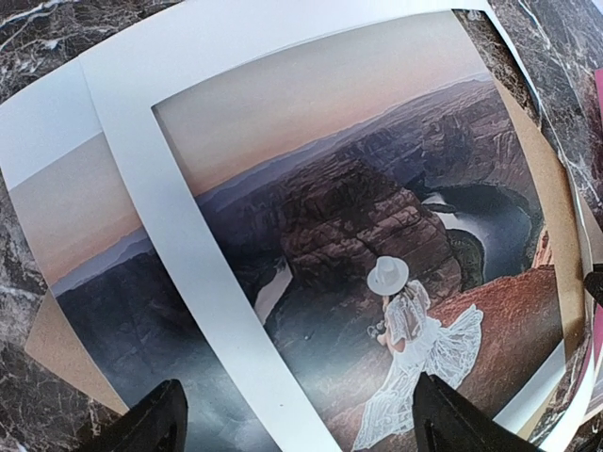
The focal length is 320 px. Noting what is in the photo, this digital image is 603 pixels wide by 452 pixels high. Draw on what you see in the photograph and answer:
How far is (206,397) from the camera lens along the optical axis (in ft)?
0.463

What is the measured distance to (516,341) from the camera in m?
0.195

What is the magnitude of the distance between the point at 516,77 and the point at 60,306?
0.342m

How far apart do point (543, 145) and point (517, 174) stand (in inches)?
1.98

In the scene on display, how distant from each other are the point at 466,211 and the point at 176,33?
0.192 metres

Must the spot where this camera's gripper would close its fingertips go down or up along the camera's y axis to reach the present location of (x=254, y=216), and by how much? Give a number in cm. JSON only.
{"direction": "up", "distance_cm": 5.9}

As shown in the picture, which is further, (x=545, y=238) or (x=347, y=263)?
(x=545, y=238)

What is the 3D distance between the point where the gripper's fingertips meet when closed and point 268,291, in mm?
63

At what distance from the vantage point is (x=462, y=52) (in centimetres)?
17.8

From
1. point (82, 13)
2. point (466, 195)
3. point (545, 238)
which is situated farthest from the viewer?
point (545, 238)

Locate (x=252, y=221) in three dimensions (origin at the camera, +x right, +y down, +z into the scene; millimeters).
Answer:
(-19, -2, 147)

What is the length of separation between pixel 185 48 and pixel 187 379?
163mm

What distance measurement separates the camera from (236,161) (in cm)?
14.5

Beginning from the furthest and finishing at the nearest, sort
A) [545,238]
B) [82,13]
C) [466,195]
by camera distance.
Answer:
[545,238] → [466,195] → [82,13]

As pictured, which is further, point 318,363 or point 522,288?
point 522,288

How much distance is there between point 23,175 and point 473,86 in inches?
10.63

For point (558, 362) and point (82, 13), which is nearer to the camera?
point (82, 13)

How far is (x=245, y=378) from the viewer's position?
146 millimetres

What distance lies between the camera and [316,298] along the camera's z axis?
0.155 m

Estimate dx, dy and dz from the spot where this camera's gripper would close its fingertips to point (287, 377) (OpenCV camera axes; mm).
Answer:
(-5, 22, 59)

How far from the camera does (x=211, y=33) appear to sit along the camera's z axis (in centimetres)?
14.2

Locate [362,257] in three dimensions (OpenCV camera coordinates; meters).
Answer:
(0.035, 0.015, 0.161)

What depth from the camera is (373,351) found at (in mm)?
163

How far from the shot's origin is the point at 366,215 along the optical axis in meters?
0.161

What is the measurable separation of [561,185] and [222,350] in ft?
0.933

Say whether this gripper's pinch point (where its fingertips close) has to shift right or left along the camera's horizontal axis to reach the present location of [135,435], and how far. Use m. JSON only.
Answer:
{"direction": "left", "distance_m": 0.040}

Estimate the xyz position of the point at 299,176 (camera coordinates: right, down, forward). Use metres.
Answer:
(0.003, -0.024, 0.152)
